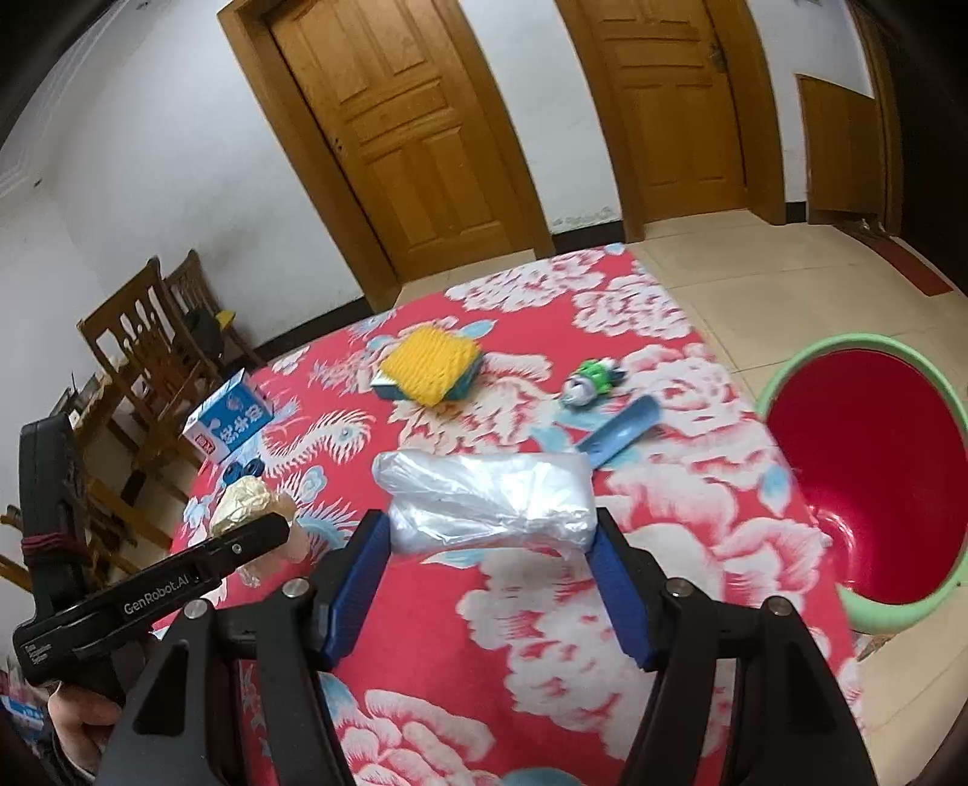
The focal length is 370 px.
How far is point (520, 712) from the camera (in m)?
0.13
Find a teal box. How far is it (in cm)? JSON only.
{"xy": [467, 384], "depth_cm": 28.9}
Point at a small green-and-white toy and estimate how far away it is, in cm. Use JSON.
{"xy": [590, 380], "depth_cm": 22.7}
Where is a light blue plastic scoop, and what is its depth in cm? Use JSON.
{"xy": [616, 433], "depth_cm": 20.7}
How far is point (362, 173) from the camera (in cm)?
154.6
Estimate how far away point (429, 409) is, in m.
0.29
